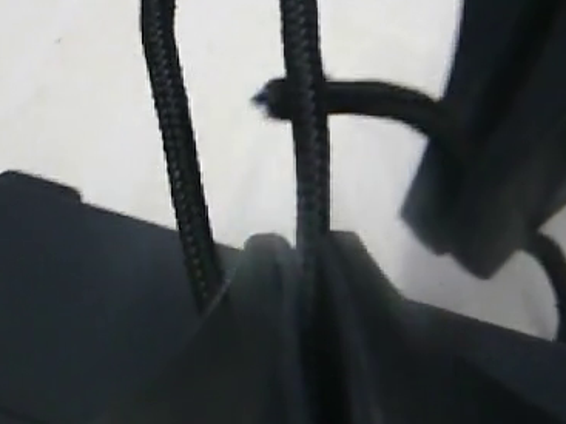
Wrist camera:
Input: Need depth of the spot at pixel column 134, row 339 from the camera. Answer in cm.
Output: Roughly 19.5 centimeters.
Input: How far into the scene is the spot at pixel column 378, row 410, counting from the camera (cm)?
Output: Roughly 7.0 centimeters.
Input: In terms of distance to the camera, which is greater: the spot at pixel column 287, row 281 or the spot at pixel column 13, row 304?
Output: The spot at pixel column 13, row 304.
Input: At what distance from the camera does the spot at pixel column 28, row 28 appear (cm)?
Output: Roughly 36.6 centimeters.
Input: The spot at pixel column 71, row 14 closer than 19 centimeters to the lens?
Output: No.
